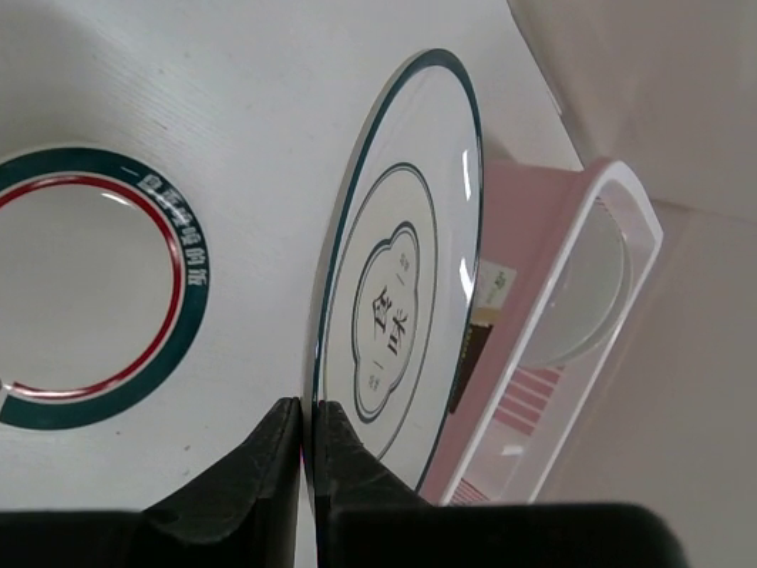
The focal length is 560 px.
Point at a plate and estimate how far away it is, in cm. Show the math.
Position in the image: (60, 276)
Endpoints: (57, 148), (57, 429)
Apparent size = 429 - 148 = 281 px
Real size ≈ 17.1 cm
Depth = focal length × real size / apparent size = 560 × 17.1 / 281 = 34.1 cm
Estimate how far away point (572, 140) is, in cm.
75.6
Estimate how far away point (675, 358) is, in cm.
80.9
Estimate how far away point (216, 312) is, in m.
0.428
